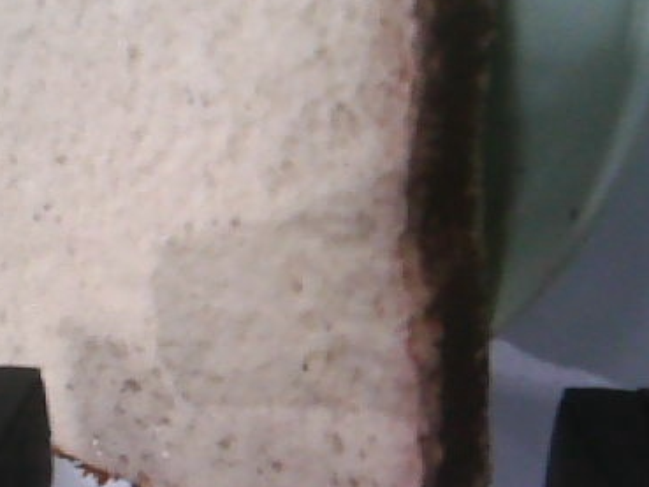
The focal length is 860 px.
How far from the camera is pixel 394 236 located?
101 mm

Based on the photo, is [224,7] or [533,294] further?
[533,294]

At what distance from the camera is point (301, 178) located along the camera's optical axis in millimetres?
105

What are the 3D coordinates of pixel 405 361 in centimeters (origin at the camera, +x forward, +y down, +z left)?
(10.4, 1.4, -1.0)

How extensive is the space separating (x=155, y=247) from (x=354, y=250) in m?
0.03

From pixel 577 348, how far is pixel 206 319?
2.25 inches

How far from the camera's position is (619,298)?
12.6 centimetres

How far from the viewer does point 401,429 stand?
0.10 meters

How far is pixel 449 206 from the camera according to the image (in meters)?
0.10

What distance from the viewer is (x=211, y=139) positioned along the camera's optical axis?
11.3 centimetres

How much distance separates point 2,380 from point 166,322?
2.9 cm

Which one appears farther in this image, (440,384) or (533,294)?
(533,294)

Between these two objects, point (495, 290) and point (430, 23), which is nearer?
point (430, 23)

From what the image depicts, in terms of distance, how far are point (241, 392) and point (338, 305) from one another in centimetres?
2.2

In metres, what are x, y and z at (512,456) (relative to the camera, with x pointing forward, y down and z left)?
(0.152, 0.037, -0.033)

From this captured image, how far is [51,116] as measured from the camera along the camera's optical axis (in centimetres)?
13.0

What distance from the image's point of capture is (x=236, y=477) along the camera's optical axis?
0.406 feet

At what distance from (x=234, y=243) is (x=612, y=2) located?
0.06m

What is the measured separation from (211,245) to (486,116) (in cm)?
4.1

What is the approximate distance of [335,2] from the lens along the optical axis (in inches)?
3.89

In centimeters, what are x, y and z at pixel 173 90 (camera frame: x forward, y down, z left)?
(11.5, -2.1, 2.0)
